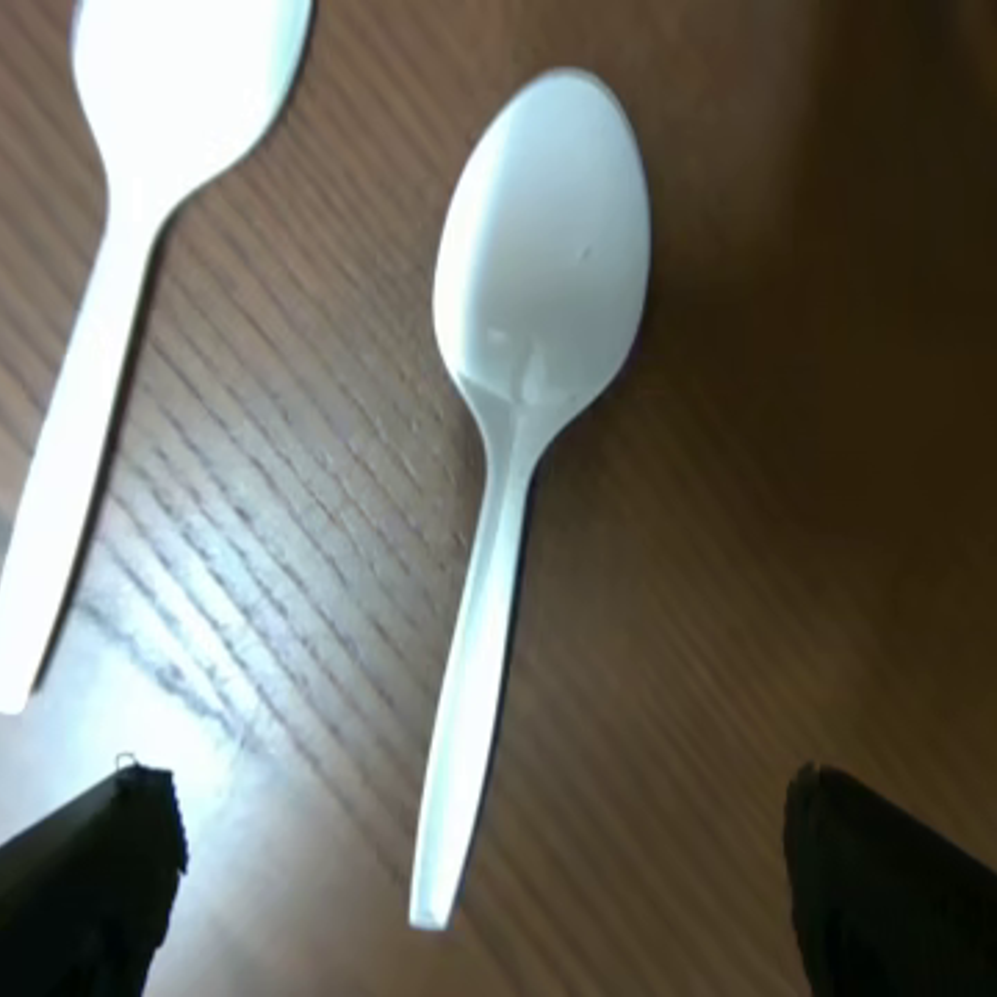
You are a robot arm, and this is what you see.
### Reading the photo left to right like a line of English text, do you come to the white handle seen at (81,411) after or before the photo's centre?
(a) before
(b) after
(a) before

### To bring the white handle and the gripper together by moving only the gripper, which way should it go in the camera view: right or left?
(a) left
(b) right
(a) left

